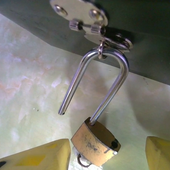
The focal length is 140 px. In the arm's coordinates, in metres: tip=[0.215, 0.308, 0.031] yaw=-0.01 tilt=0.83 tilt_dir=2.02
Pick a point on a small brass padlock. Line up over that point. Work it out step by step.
Small brass padlock: pixel (95, 141)
Spot straight below the gripper: (107, 144)
Gap right in the image ~ -0.006 m
Gap up in the image ~ 0.002 m
Image right, in the arm's axes = (cos(yaw), sin(yaw)) = (cos(-0.01), sin(-0.01)) = (1.000, -0.010)
Image up, in the arm's axes = (-sin(yaw), cos(yaw)) = (0.010, 1.000)
Move = gap right * image right + gap up * image up = -0.006 * (1.000, -0.010) + 0.002 * (0.010, 1.000) = (-0.006, 0.002) m
Goal = tip + move = (0.215, 0.308) + (-0.006, 0.002) = (0.209, 0.310) m
Distance to move = sqrt((-0.006)**2 + 0.002**2) = 0.006 m
Lined up before the move (within 0.02 m)? 0.006 < 0.02, so yes
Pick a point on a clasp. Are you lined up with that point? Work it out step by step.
Clasp: pixel (113, 41)
Spot straight below the gripper: (107, 144)
Gap right in the image ~ 0.024 m
Gap up in the image ~ 0.045 m
Image right, in the arm's axes = (cos(yaw), sin(yaw)) = (cos(-0.01), sin(-0.01)) = (1.000, -0.010)
Image up, in the arm's axes = (-sin(yaw), cos(yaw)) = (0.010, 1.000)
Move = gap right * image right + gap up * image up = 0.024 * (1.000, -0.010) + 0.045 * (0.010, 1.000) = (0.024, 0.045) m
Goal = tip + move = (0.215, 0.308) + (0.024, 0.045) = (0.239, 0.353) m
Distance to move = sqrt(0.024**2 + 0.045**2) = 0.051 m
Lined up (within 0.02 m)? 0.051 >= 0.02, so no
